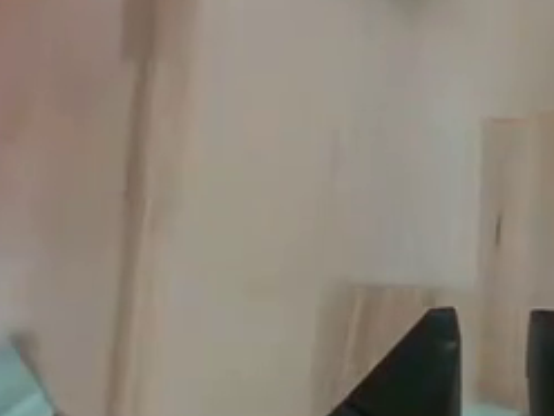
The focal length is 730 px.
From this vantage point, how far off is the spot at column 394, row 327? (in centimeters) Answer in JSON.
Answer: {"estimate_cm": 19.1}
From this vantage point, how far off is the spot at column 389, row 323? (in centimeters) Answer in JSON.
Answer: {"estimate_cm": 19.2}
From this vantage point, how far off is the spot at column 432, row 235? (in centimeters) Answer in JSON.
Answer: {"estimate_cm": 19.4}
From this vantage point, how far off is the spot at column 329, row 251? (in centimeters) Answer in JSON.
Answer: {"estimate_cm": 20.1}
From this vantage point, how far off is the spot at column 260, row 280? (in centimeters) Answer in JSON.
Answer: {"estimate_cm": 20.4}
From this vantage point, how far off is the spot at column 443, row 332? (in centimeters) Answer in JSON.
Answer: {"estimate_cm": 9.4}
